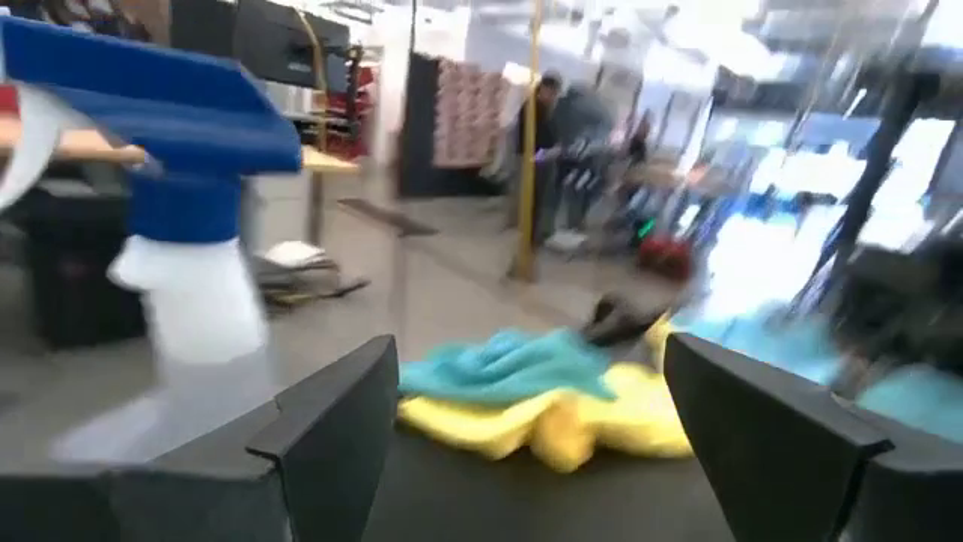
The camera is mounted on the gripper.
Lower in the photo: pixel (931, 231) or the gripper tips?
The gripper tips are lower in the photo.

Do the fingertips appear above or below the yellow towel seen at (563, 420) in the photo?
In the photo, the fingertips are above the yellow towel seen at (563, 420).

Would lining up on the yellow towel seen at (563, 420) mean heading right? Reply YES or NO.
YES

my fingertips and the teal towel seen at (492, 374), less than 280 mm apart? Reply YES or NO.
NO

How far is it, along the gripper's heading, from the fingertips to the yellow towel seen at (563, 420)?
Around 277 mm to go.

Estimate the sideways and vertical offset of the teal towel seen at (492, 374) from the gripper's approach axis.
Shift 4 mm to the left and 195 mm down.

